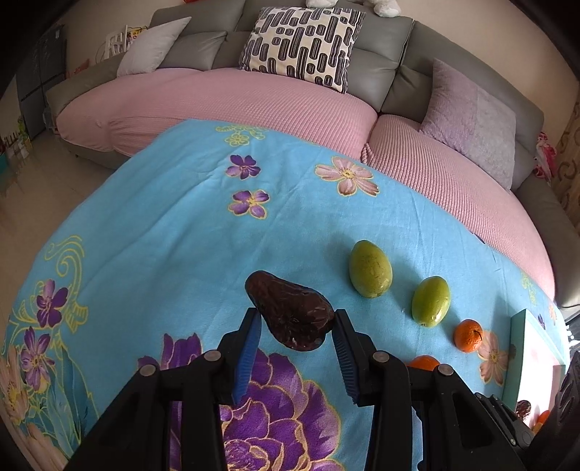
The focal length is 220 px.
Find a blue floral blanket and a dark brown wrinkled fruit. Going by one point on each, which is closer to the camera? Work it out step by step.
Blue floral blanket: pixel (140, 278), depth: about 15.0 cm
Dark brown wrinkled fruit: pixel (299, 316), depth: about 10.7 cm
Comparison: 10.7 < 15.0
Answer: dark brown wrinkled fruit
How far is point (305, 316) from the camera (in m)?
0.106
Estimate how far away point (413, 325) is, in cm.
18.4
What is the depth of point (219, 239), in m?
0.189
